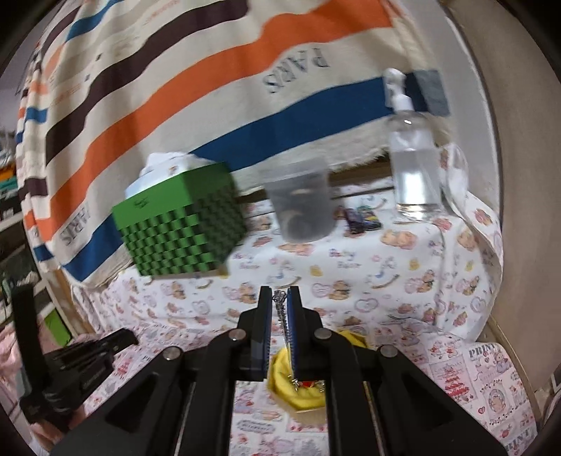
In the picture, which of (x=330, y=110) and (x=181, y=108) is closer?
(x=330, y=110)

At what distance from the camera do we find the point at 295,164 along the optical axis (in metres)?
0.24

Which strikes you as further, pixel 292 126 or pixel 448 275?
pixel 292 126

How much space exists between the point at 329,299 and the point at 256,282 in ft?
0.35

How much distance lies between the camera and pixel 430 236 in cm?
22.1

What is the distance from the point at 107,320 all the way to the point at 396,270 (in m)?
0.74

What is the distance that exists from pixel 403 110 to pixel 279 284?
29.3cm

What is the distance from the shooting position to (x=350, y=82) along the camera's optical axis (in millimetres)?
236

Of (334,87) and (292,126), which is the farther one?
(292,126)

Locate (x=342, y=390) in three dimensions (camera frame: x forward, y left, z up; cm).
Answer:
(4.8, -1.8, -4.4)

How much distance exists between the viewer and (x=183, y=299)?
0.34 meters

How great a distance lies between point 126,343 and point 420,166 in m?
0.43

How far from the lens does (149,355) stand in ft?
1.01

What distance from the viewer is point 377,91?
240 millimetres

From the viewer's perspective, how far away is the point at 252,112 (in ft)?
0.97

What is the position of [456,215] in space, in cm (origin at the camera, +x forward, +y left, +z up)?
(21.4, -23.8, 2.8)

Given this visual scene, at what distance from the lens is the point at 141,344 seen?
34.1 cm

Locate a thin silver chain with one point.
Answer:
(279, 305)
